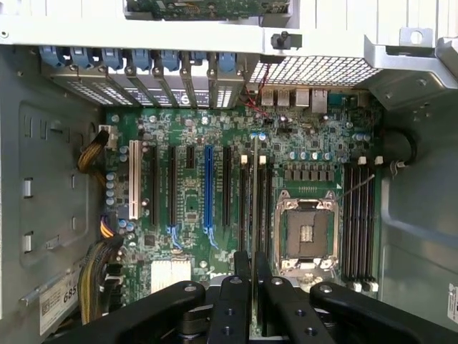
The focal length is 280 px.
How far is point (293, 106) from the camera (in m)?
0.311
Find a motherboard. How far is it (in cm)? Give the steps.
Location: (207, 184)
Opposite edges: (105, 206), (379, 187)
Size in pixels = √((379 − 105)² + (206 − 187)²) = 275 px
Actual size ≈ 32.1 cm
Depth = focal length × actual size / size in pixels = 280 × 32.1 / 275 = 32.7 cm
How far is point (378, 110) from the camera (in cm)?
33.5
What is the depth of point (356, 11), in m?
0.353
